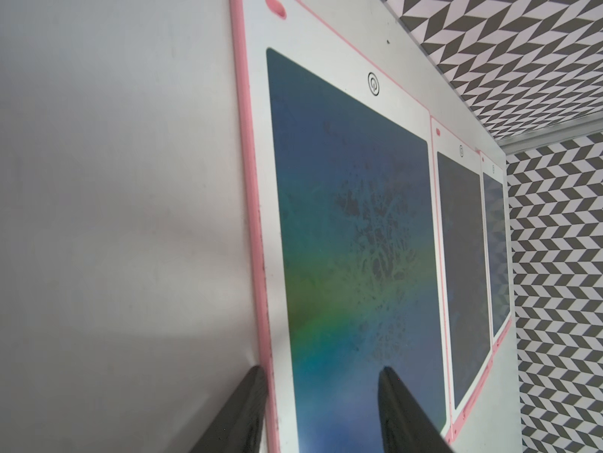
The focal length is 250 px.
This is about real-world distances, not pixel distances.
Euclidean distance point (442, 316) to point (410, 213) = 10.2 cm.
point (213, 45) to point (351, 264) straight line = 10.8 cm.
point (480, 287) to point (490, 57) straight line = 26.8 cm.
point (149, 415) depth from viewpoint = 6.6 cm.
